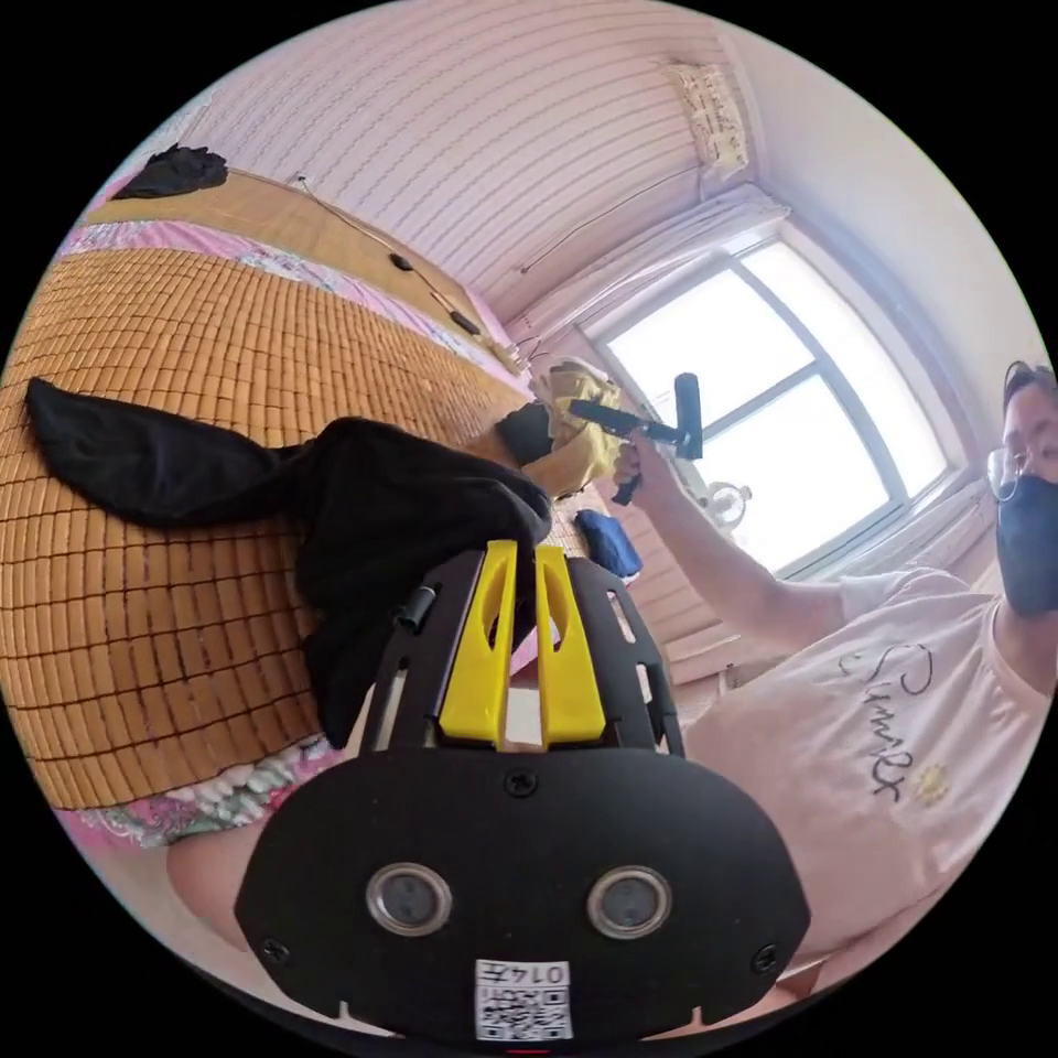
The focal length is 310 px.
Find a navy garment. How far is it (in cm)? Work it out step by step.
Position in the image: (607, 541)
Edges: (587, 509), (625, 576)
Size in the image = √((625 - 587)² + (576 - 509)²) = 77 px
Actual size ≈ 23.4 cm
Depth = focal length × actual size / size in the image = 310 × 23.4 / 77 = 94.2 cm
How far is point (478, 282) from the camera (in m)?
1.56
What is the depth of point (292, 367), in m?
0.34
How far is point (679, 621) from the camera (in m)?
1.68
